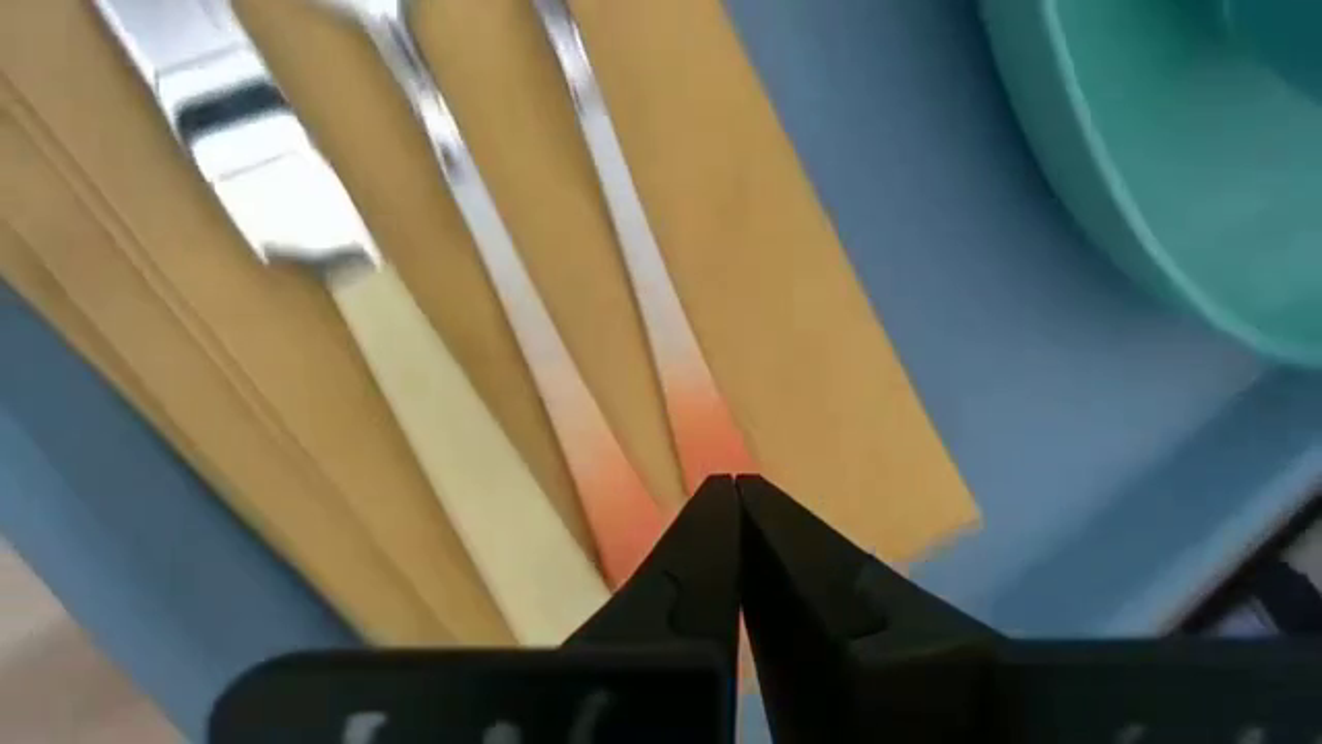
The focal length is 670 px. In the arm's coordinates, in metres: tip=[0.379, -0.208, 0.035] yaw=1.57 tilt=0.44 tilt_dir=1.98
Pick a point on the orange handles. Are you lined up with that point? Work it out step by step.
Orange handles: pixel (693, 437)
Where the gripper would land: (659, 450)
Gap right in the image ≈ 0.007 m
Gap up in the image ≈ 0.002 m
Image right, in the arm's axes = (cos(yaw), sin(yaw)) = (cos(1.57), sin(1.57)) = (0.001, 1.000)
Image up, in the arm's axes = (-sin(yaw), cos(yaw)) = (-1.000, 0.001)
Move = gap right · image right + gap up · image up = 0.007 · (0.001, 1.000) + 0.002 · (-1.000, 0.001) = (-0.002, 0.007) m
Goal = tip + move = (0.379, -0.208) + (-0.002, 0.007) = (0.377, -0.201) m
Distance to move = √((-0.002)² + 0.007²) = 0.007 m
Lined up (within 0.02 m)? 0.007 < 0.02, so yes
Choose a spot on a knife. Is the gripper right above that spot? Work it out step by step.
Knife: pixel (271, 166)
Where the gripper would land: (659, 450)
Gap right in the image ≈ -0.064 m
Gap up in the image ≈ 0.053 m
Image right, in the arm's axes = (cos(yaw), sin(yaw)) = (cos(1.57), sin(1.57)) = (0.001, 1.000)
Image up, in the arm's axes = (-sin(yaw), cos(yaw)) = (-1.000, 0.001)
Move = gap right · image right + gap up · image up = -0.064 · (0.001, 1.000) + 0.053 · (-1.000, 0.001) = (-0.053, -0.064) m
Goal = tip + move = (0.379, -0.208) + (-0.053, -0.064) = (0.326, -0.272) m
Distance to move = √((-0.053)² + (-0.064)²) = 0.083 m
Lined up (within 0.02 m)? 0.083 ≥ 0.02, so no
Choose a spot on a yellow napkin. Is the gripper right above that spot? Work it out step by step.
Yellow napkin: pixel (806, 271)
Where the gripper would land: (659, 450)
Gap right in the image ≈ 0.035 m
Gap up in the image ≈ 0.035 m
Image right, in the arm's axes = (cos(yaw), sin(yaw)) = (cos(1.57), sin(1.57)) = (0.001, 1.000)
Image up, in the arm's axes = (-sin(yaw), cos(yaw)) = (-1.000, 0.001)
Move = gap right · image right + gap up · image up = 0.035 · (0.001, 1.000) + 0.035 · (-1.000, 0.001) = (-0.035, 0.035) m
Goal = tip + move = (0.379, -0.208) + (-0.035, 0.035) = (0.344, -0.173) m
Distance to move = √((-0.035)² + 0.035²) = 0.049 m
Lined up (within 0.02 m)? 0.049 ≥ 0.02, so no
